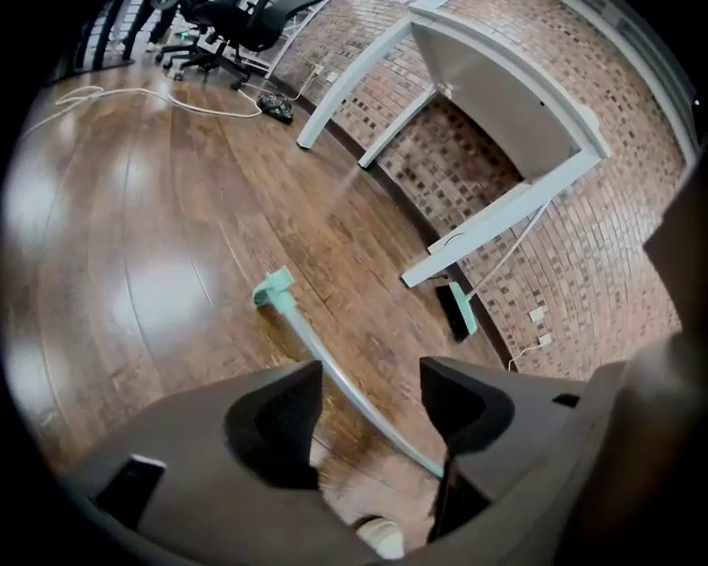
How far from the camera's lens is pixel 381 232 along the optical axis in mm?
598

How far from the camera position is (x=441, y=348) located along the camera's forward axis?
0.48m

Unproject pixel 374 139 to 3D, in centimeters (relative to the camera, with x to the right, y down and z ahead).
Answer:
(7.9, -88.1, 87.0)

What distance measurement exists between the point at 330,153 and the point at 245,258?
78.5 cm

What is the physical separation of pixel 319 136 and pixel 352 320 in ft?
3.41

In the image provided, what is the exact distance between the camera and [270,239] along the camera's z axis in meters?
0.28

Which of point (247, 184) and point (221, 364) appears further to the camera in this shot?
point (247, 184)

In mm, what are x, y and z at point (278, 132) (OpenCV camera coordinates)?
(-341, -601, 505)

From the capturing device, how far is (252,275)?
22.3cm

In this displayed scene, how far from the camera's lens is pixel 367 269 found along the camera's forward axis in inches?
16.77

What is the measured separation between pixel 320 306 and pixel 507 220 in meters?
0.49

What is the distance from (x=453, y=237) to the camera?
0.82 m

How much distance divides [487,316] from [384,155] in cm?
122.2

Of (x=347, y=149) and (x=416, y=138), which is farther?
(x=347, y=149)

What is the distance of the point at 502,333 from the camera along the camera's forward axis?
0.90 meters

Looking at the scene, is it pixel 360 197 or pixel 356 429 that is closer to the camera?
pixel 356 429

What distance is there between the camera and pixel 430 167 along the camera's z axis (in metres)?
0.80

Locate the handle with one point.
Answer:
[332,377]
